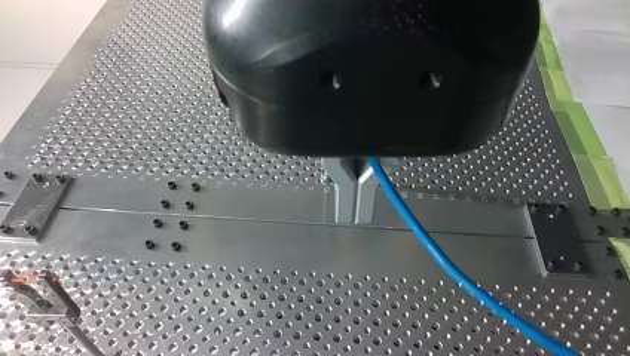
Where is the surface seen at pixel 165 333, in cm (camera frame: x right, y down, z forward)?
(-15.4, 14.1, 45.2)

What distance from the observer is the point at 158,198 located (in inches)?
22.22

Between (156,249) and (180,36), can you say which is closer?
(156,249)

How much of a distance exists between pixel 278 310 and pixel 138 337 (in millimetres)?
139

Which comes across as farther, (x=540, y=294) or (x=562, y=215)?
(x=562, y=215)

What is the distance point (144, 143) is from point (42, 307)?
0.332 metres

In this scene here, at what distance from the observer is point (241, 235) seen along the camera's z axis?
531mm

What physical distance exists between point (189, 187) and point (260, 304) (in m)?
0.192

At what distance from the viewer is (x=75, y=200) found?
559 millimetres

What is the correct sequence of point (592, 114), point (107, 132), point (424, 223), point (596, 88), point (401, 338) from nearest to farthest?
1. point (401, 338)
2. point (424, 223)
3. point (107, 132)
4. point (592, 114)
5. point (596, 88)

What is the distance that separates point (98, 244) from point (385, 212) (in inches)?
13.30

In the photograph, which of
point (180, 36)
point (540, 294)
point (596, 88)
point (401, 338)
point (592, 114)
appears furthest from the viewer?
point (180, 36)

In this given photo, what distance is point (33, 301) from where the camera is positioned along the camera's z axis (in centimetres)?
32.9

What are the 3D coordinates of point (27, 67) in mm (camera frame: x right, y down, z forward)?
(-1206, -515, 1863)

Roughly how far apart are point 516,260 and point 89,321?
463 millimetres

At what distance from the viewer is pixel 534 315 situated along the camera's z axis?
473mm

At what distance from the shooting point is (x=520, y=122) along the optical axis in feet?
2.195

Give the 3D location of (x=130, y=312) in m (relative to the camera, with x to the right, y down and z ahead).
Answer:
(-0.195, 0.124, 0.466)

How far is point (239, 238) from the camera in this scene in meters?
0.528

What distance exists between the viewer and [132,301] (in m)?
0.473

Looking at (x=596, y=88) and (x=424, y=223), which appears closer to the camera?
(x=424, y=223)

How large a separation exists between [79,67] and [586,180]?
30.60 inches

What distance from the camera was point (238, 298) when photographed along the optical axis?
0.478 m
